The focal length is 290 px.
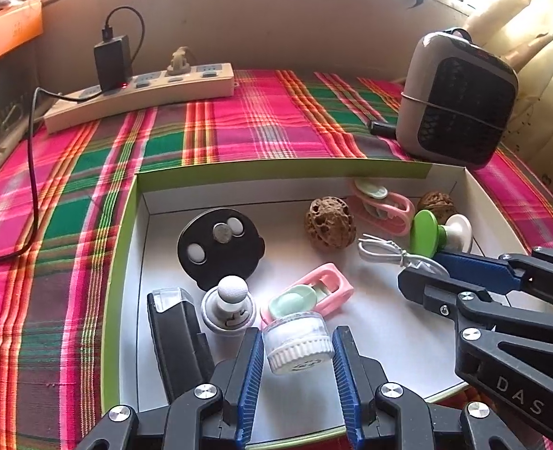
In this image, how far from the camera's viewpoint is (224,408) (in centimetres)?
6.8

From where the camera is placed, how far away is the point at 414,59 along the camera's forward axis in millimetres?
209

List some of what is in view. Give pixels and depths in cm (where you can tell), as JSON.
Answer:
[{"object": "dark case", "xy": [177, 342], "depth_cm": 10.1}, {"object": "plaid-covered bench", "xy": [250, 120], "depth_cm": 28.1}, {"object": "small clear jar", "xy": [297, 342]}, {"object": "white tray", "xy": [476, 205], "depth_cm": 18.6}]

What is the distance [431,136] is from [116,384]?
0.292 metres

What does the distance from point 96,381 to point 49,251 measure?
0.104 meters

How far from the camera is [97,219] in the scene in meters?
0.178

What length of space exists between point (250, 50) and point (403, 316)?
47.3cm

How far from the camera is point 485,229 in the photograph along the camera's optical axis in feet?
0.580

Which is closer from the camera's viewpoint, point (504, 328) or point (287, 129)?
point (504, 328)

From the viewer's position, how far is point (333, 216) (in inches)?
6.05

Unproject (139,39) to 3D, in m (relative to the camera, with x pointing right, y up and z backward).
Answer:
(-0.237, 0.323, -0.382)

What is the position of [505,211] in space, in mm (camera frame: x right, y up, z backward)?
(231, 22, -228)

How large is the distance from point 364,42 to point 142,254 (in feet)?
1.657

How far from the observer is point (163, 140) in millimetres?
250

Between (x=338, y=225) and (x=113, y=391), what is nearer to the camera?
(x=113, y=391)

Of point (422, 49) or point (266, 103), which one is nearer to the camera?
point (422, 49)

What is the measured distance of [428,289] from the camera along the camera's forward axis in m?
0.125

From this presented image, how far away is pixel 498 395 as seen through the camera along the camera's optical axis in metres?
0.060
